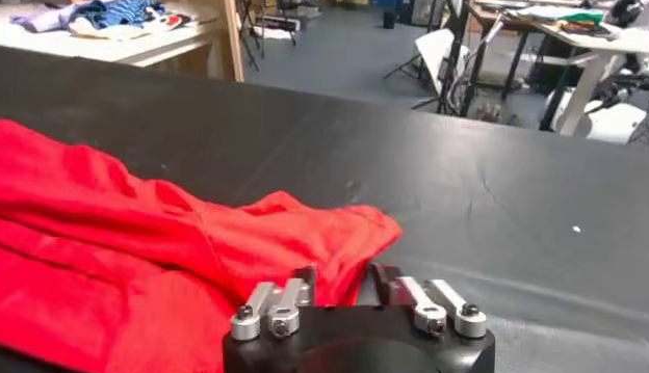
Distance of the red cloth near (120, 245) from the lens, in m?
Around 0.275m.
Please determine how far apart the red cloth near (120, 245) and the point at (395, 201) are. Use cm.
Roughly 26.4cm in a straight line.
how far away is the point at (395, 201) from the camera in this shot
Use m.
Around 0.375m.
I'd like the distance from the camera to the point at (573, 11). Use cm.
146.9cm from the camera.
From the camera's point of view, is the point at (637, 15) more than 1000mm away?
Yes
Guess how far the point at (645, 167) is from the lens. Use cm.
The camera is 45.4cm from the point at (645, 167).
